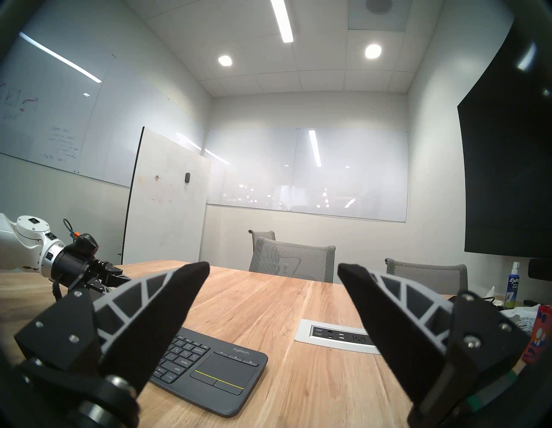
closer to camera (pixel (206, 39) vs pixel (93, 113)) = Pixel (93, 113)
pixel (336, 315) distance from lens = 0.6 meters
depth at pixel (288, 81) = 3.0 meters
pixel (156, 65) range from camera = 2.3 meters
